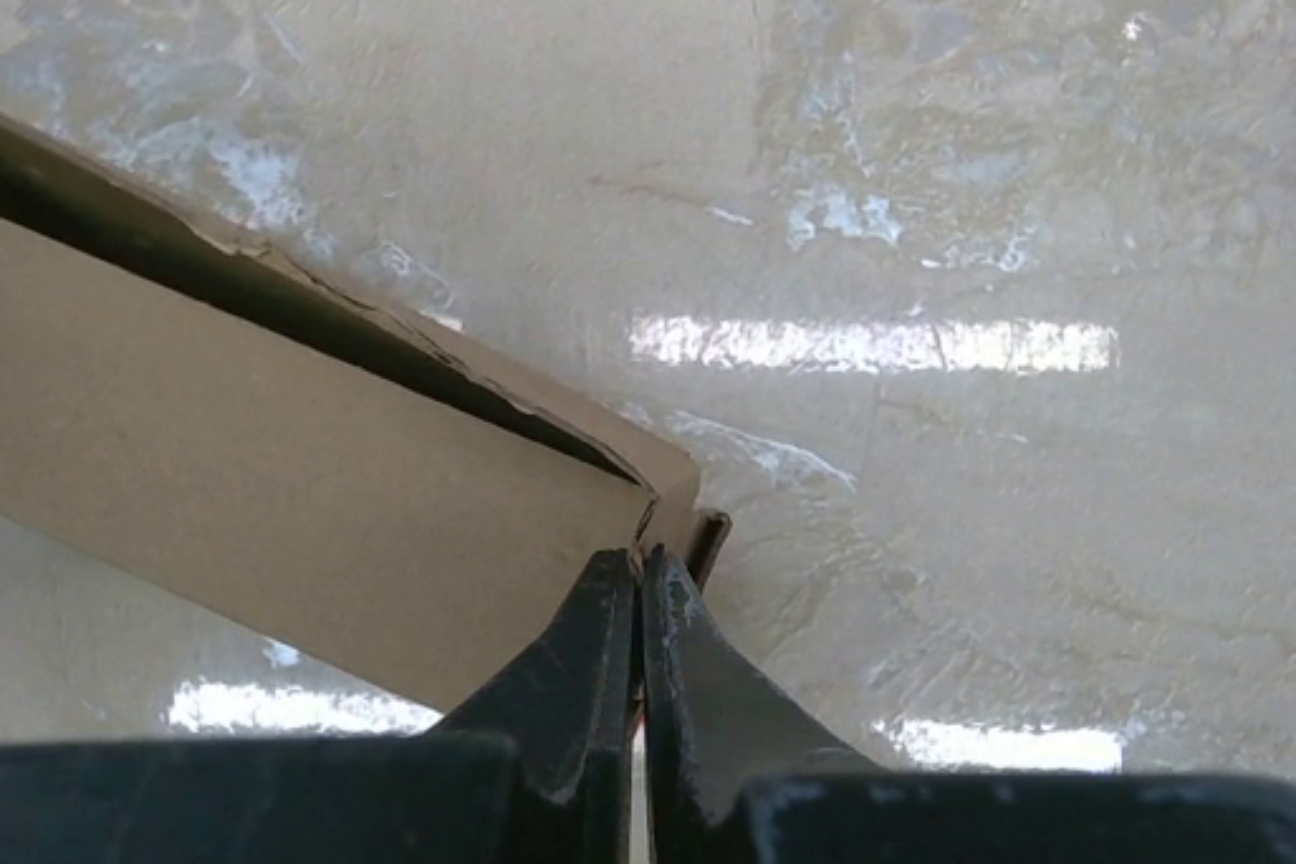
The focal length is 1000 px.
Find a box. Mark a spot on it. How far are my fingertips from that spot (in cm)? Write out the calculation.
Where the fingertips would meet: pixel (637, 577), depth ~ 14.9 cm
Box: pixel (66, 347), depth ~ 17.6 cm
Forward = object depth - fingertip depth = 17.6 - 14.9 = 2.7 cm
Right of the fingertips ~ -10.2 cm
Down from the fingertips ~ -3.8 cm
Distance = sqrt(forward**2 + right**2 + down**2) = sqrt(2.7**2 + (-10.2)**2 + (-3.8)**2) = 11.2 cm
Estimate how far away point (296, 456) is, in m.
0.171
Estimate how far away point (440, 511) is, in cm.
16.8
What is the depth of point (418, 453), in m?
0.170
